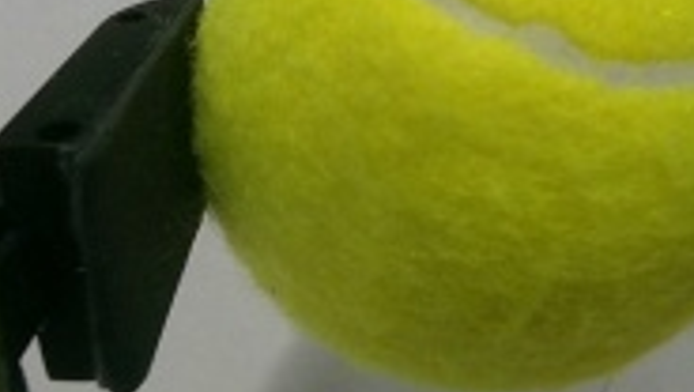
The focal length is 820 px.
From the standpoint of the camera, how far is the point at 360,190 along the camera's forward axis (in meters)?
0.079

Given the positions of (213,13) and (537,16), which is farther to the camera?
(213,13)

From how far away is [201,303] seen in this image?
0.171 metres

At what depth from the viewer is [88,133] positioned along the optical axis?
0.252 feet

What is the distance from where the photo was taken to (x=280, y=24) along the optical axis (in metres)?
0.082

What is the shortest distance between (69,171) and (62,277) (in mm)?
11

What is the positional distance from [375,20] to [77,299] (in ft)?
0.127

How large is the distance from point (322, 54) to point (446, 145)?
0.050ft

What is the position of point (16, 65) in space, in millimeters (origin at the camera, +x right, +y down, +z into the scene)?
(-75, -30, 192)

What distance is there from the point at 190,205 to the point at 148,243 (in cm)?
1.3

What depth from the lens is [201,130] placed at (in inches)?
3.79

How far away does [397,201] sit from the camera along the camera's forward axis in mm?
77

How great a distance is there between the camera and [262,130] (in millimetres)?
85

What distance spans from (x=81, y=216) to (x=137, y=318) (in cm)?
1.5

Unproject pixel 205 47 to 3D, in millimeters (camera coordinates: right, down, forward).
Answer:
(-16, -17, 94)

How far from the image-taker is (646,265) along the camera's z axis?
0.077 metres

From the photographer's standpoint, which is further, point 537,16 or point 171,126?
point 171,126

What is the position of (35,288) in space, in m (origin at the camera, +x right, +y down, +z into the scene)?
(-0.029, 0.009, 0.081)

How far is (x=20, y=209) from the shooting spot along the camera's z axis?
0.255 feet

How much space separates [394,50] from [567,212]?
22 millimetres
